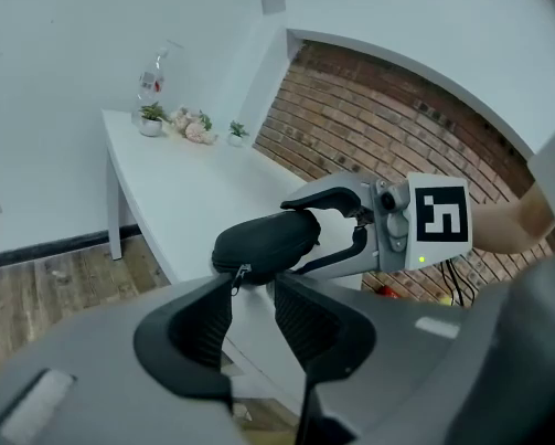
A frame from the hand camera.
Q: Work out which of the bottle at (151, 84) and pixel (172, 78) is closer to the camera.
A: The closer one is the bottle at (151, 84).
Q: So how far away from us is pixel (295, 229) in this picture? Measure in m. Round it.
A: 0.17 m from the camera.
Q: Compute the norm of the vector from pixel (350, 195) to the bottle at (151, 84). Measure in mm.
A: Best guess: 502 mm.
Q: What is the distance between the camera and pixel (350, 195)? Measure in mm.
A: Estimated at 193 mm.
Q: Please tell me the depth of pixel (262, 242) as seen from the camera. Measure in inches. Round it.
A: The depth is 5 in.
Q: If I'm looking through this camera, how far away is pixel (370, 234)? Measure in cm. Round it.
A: 17 cm.
